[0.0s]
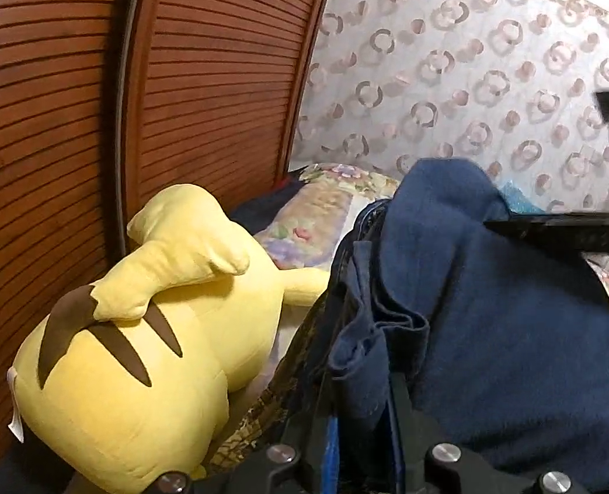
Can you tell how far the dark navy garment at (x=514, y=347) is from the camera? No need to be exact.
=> about 12cm
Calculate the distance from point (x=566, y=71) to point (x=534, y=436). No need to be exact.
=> about 215cm
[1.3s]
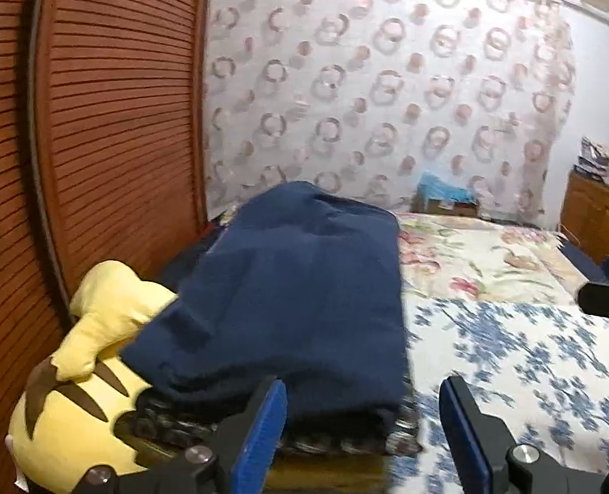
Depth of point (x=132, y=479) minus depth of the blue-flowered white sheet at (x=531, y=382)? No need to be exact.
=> about -19cm
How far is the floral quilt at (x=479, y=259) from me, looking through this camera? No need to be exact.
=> about 112cm
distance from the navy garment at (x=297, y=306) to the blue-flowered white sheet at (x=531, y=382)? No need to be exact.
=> about 22cm
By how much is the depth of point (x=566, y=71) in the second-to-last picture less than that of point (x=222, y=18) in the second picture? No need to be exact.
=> 38cm
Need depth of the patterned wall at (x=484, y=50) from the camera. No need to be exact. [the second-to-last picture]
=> about 155cm
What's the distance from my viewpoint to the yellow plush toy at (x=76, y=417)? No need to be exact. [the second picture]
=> about 32cm
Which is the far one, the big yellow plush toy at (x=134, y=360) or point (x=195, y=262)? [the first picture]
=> point (x=195, y=262)
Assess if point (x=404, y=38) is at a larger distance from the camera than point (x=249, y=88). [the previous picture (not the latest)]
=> yes
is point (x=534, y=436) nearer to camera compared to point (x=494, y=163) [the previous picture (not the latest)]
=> yes
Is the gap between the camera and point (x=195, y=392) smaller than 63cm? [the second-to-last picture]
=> yes
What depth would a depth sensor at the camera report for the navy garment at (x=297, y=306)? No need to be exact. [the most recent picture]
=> about 22cm
